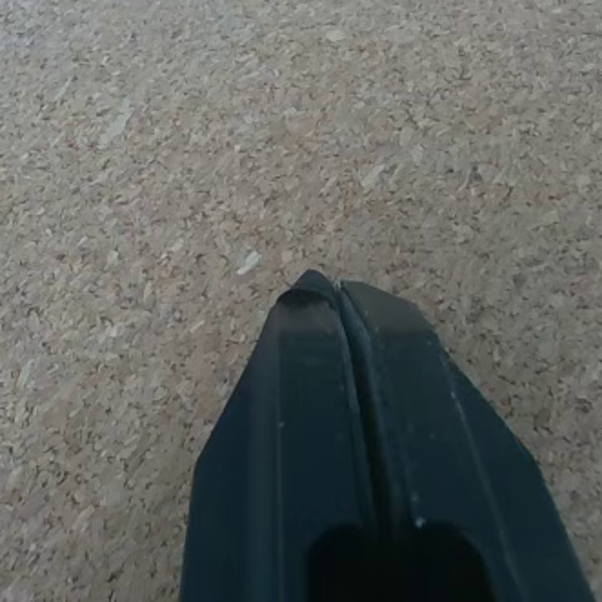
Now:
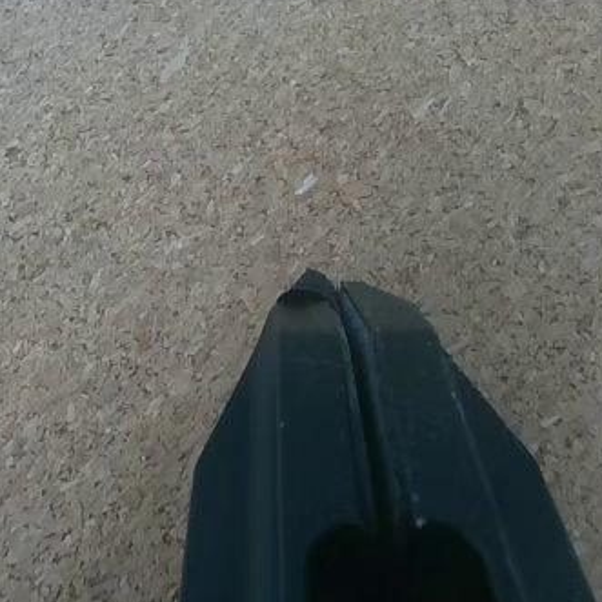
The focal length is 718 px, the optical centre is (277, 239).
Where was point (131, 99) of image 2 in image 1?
[68, 167]
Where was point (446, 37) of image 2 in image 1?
[397, 95]
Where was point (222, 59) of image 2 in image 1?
[164, 122]
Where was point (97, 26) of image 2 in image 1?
[35, 86]
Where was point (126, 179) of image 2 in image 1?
[60, 257]
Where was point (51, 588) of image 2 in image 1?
out of view
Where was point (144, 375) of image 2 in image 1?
[74, 482]
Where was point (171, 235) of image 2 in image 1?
[106, 321]
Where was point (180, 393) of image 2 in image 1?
[112, 503]
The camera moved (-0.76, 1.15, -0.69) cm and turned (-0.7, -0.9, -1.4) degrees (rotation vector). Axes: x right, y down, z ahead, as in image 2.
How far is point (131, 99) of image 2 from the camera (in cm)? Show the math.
Same point in image 1: (68, 167)
Lens distortion: small
Corrected for the turn = (68, 167) rotated by (0.7, 0.9, 1.4) degrees = (82, 154)
Shift in y = 154 − 99 = 55 px
Pixels from centre = 154 − 239 = -85 px
Depth = (focal length × move down − pixels from centre × move ahead) ÷ shift = (718 × 1.15 − (-85) × (-0.69)) ÷ 55 = (825.7 − 58.65) ÷ 55 = 767.05 ÷ 55 = 13.9 cm
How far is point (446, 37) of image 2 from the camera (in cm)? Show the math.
Same point in image 1: (397, 95)
Lens distortion: small
Corrected for the turn = (397, 95) rotated by (0.7, 0.9, 1.4) degrees = (413, 89)
Shift in y = 89 − 37 = 52 px
Pixels from centre = 89 − 239 = -150 px
Depth = (focal length × move down − pixels from centre × move ahead) ÷ shift = (718 × 1.15 − (-150) × (-0.69)) ÷ 52 = (825.7 − 103.5) ÷ 52 = 722.2 ÷ 52 = 13.9 cm
